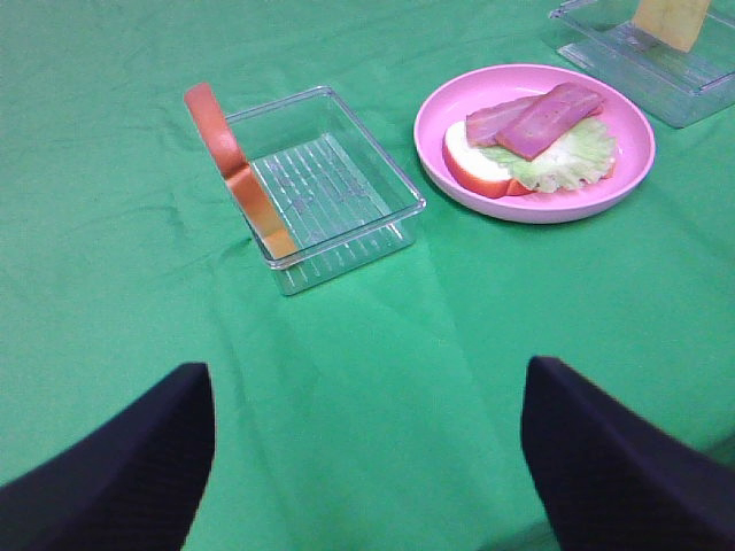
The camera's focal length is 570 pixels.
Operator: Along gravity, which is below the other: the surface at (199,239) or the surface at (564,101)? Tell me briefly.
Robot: It's the surface at (199,239).
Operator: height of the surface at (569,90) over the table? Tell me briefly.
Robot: Its height is 0.034 m.
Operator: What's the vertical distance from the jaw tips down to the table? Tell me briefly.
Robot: I'd estimate 0.244 m.
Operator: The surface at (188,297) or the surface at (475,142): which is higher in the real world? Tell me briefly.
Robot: It's the surface at (475,142).
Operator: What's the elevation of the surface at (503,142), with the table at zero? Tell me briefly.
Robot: It's 0.034 m up.
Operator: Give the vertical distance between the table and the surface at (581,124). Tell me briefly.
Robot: It's 0.031 m up.
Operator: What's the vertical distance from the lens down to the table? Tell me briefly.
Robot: The camera is at 0.355 m.
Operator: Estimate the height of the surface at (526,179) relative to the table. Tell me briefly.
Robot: It's 0.025 m up.
